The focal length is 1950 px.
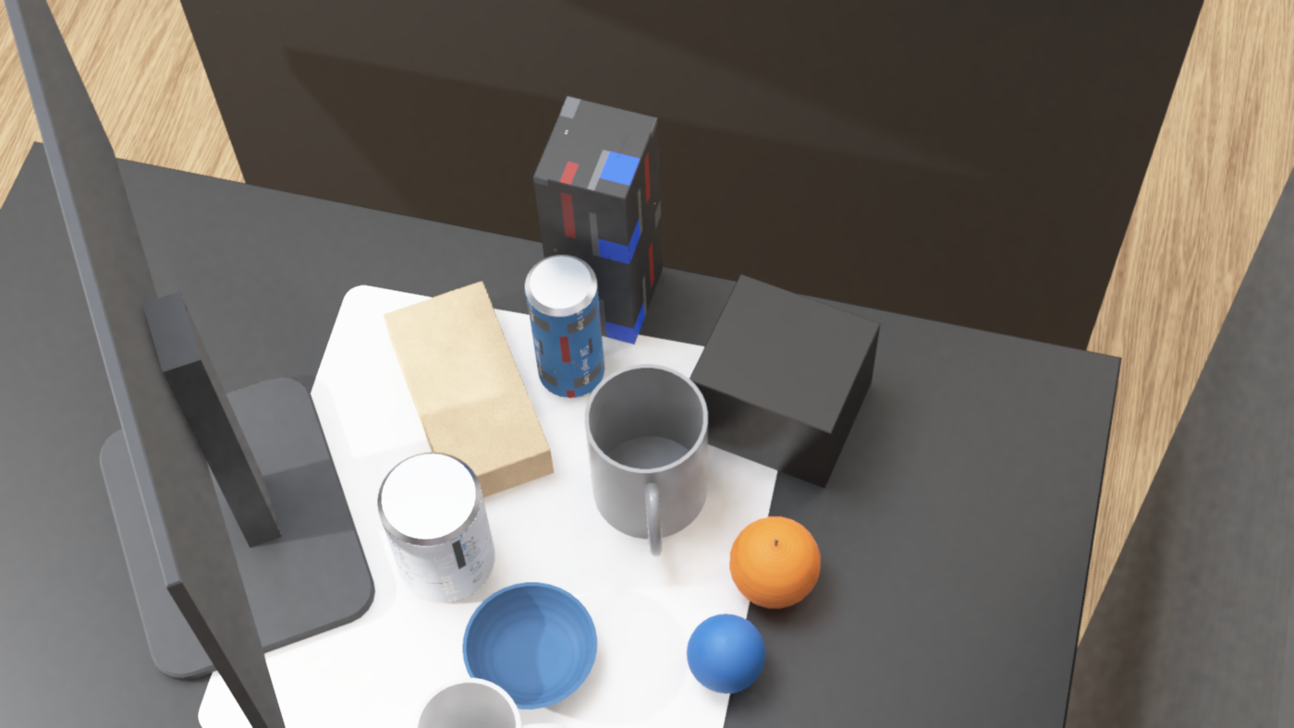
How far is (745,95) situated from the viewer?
1.84m

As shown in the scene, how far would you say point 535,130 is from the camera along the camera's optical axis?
197.6 centimetres

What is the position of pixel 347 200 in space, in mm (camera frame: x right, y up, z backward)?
(-337, 184, -2186)

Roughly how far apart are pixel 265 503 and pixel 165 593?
11.0 centimetres

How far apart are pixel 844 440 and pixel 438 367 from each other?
1.044ft

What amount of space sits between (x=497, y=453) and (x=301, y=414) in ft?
0.56

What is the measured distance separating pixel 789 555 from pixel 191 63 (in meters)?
1.54

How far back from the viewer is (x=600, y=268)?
57.89 inches

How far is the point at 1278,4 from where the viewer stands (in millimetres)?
2643

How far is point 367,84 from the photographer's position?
1.98 m

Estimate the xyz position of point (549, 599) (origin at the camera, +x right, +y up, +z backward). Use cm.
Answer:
(-7.2, -17.3, -143.1)

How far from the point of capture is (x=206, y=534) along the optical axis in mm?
1168

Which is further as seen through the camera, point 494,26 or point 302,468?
point 494,26

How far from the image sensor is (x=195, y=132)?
2.58m

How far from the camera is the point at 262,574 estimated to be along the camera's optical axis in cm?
145.6

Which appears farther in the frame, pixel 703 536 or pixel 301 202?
pixel 301 202

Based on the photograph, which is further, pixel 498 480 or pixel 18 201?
pixel 18 201
